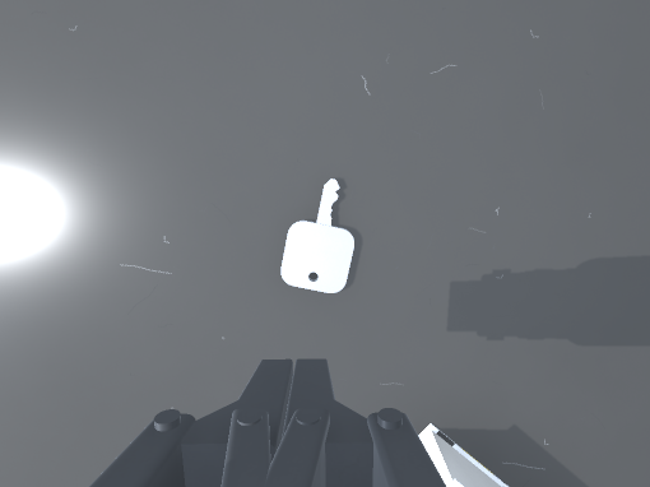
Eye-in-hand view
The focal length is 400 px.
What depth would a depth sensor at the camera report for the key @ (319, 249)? 160 millimetres.
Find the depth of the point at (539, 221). 162 millimetres.
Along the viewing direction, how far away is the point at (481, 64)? 153 millimetres.
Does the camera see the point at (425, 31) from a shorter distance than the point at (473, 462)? Yes.
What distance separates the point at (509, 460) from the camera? 180 millimetres.
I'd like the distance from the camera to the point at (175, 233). 163 millimetres.
